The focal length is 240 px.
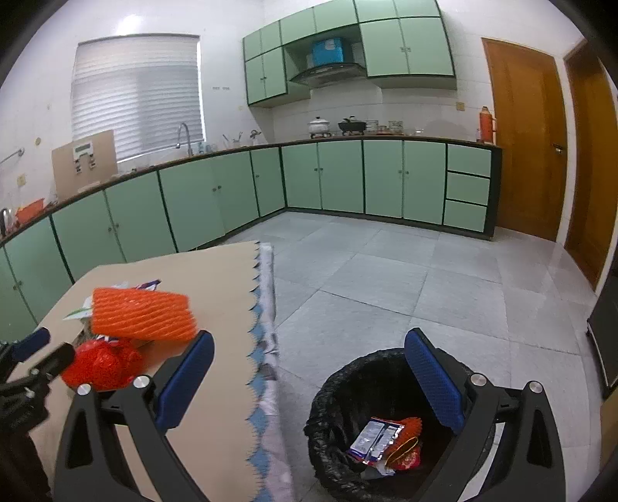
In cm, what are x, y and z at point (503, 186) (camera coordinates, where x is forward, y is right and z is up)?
(164.7, 188.0, 74.1)

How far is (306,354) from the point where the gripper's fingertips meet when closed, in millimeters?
756

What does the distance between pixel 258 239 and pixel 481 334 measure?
1.69 meters

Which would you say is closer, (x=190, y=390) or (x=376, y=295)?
(x=190, y=390)

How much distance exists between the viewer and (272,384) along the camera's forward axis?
0.609 feet

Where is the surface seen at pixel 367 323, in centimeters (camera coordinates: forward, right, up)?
(93.5, 23.7, -25.2)

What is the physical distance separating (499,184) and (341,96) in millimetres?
1890

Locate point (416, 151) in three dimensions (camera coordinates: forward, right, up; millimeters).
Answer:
(1597, 841, 879)

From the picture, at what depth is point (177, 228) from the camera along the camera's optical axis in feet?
5.21

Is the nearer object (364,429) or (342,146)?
(364,429)

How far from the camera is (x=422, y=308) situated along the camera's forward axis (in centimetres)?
97.2

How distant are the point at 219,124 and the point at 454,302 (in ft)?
8.82

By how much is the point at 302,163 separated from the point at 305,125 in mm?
764

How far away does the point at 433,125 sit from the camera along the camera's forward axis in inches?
71.51

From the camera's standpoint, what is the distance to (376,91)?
1.94 metres

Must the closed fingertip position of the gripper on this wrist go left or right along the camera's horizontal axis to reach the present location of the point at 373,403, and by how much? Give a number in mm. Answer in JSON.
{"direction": "right", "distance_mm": 138}

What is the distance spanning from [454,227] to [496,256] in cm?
46.7

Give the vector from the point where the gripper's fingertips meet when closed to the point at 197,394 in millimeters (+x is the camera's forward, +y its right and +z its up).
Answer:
(46, -105, -85)

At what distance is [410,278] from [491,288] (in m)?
0.50

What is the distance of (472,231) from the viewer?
62.82 inches

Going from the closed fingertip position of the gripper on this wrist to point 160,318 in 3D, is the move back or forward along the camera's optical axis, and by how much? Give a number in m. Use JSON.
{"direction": "forward", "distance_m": 0.084}

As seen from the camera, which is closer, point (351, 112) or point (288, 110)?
point (351, 112)

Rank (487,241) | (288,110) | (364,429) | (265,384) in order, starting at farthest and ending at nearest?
(288,110) → (487,241) → (364,429) → (265,384)

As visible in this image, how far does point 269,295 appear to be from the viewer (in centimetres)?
31.0

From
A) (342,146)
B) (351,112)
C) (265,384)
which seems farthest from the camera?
(351,112)

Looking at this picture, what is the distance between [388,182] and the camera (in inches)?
73.03

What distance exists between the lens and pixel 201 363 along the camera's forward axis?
90mm
